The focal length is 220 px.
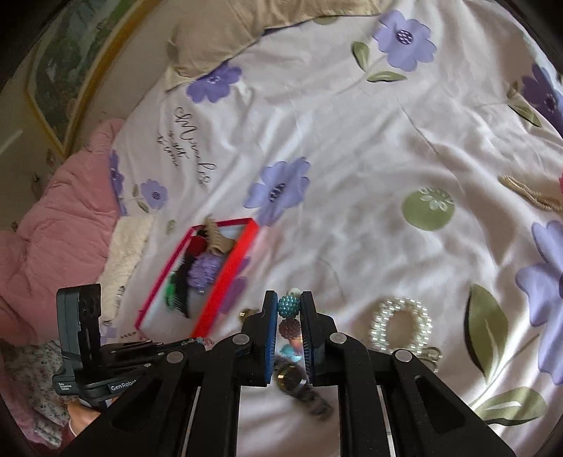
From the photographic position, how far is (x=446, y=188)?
8.19 inches

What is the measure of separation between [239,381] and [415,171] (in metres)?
0.313

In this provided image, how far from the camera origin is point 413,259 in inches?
7.75

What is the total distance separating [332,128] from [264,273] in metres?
0.333

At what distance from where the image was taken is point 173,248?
21.42 inches

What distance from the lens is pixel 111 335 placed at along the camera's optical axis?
44.8cm

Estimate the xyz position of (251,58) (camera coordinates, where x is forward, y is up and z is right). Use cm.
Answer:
(40.5, 47.0, -8.6)

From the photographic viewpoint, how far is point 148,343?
19.9cm

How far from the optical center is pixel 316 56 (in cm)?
36.4

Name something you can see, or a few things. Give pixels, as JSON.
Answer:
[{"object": "pearl-like beaded bracelet", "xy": [401, 323]}]

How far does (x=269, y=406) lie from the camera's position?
16.5cm

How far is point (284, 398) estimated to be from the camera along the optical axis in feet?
0.557

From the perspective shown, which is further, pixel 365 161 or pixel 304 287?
pixel 365 161

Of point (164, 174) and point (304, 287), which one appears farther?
point (164, 174)

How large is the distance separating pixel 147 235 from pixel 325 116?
0.704m

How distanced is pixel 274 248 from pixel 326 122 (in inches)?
11.97

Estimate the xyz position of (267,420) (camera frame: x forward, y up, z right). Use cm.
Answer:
(15.1, -16.6, -1.7)

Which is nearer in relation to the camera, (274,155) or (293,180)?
(293,180)
